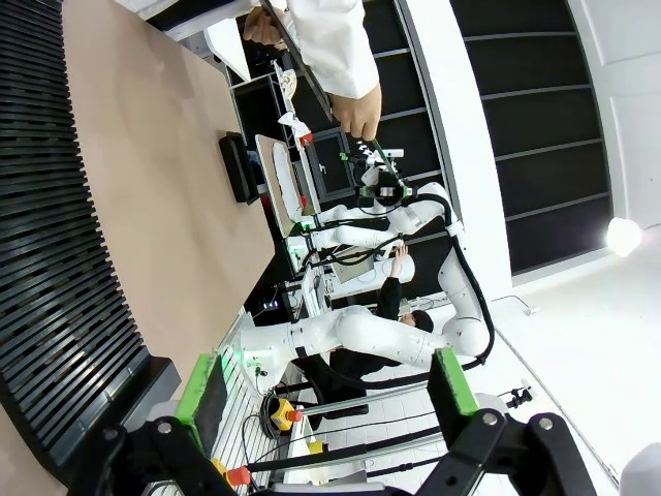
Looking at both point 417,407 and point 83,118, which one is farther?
point 417,407

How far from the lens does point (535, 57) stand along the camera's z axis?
4.280m

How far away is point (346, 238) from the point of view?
7.109ft

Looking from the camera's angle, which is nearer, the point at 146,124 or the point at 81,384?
the point at 81,384

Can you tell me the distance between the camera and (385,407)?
3.678 metres

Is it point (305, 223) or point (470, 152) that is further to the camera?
point (470, 152)

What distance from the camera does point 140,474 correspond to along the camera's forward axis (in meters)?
0.088

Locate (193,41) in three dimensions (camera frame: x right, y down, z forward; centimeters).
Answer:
(-46.6, -72.2, 107.8)

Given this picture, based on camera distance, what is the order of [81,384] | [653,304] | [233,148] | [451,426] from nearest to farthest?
[451,426]
[81,384]
[233,148]
[653,304]

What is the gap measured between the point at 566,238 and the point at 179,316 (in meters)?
6.101

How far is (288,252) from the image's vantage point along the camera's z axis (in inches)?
82.21

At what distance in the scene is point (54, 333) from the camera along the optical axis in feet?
0.744

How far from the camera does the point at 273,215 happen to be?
2.077 m

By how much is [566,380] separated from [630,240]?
1575 millimetres

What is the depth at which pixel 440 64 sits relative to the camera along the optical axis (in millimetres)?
4251

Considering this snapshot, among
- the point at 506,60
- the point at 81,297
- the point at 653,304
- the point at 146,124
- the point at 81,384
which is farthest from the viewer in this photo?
the point at 506,60

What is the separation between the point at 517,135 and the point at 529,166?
0.488 meters

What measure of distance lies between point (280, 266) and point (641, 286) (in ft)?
16.145

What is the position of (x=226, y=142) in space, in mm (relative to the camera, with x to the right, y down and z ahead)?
(-251, -271, 860)

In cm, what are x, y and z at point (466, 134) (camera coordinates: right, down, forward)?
(178.2, -155.4, 452.4)

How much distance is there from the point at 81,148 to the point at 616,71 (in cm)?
599.4

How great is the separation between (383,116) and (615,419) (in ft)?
14.647

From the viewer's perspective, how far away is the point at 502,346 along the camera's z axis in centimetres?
404.0
